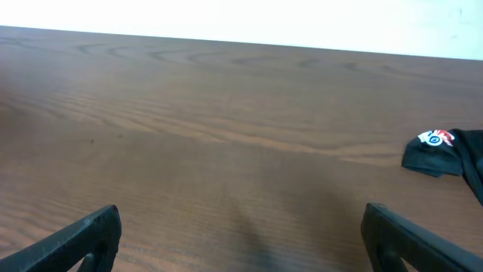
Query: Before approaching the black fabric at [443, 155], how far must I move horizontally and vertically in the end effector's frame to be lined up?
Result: To center the black fabric at [443, 155] on the tool axis, the gripper moves 24.2 centimetres right and 7.1 centimetres down.
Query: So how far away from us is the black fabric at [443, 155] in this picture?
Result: The black fabric is at a depth of 28.9 centimetres.
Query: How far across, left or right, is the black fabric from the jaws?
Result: With respect to the gripper tips, the lateral displacement of the black fabric is 24.2 centimetres right.
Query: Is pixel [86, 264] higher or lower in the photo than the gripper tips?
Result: Pixel [86, 264] is lower in the photo.
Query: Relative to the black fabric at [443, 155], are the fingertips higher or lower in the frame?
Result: In the frame, the fingertips appear lower than the black fabric at [443, 155].
